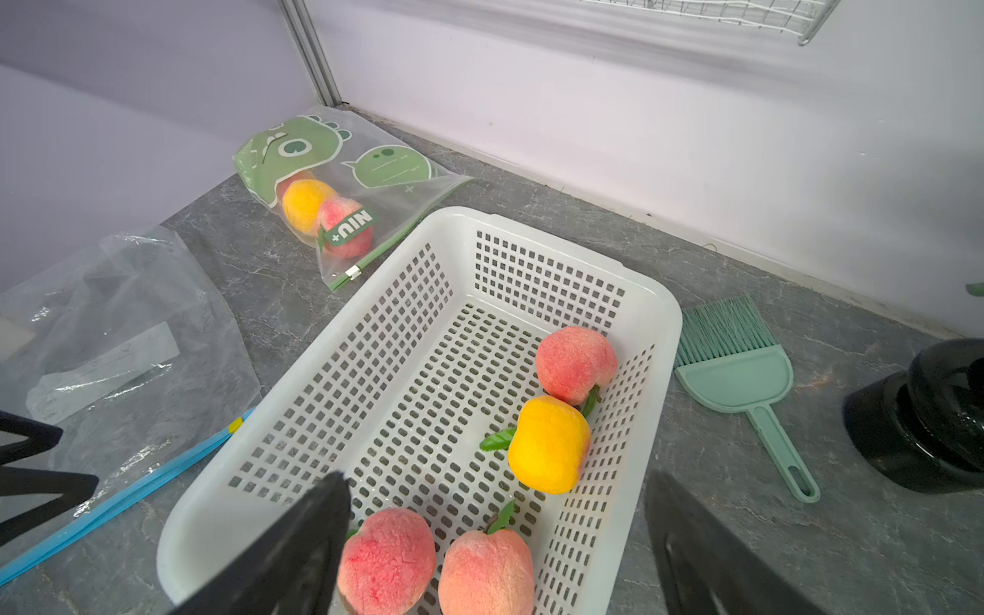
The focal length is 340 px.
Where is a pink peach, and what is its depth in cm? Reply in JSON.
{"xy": [575, 362], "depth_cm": 30.9}
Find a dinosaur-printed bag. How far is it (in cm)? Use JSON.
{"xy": [394, 169], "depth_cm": 52.4}
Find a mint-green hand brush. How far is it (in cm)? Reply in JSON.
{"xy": [735, 373], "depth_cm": 36.4}
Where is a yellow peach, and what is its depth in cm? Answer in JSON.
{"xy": [548, 445], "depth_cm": 27.3}
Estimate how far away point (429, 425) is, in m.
0.359
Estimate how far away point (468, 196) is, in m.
0.548
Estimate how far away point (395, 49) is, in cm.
57.6
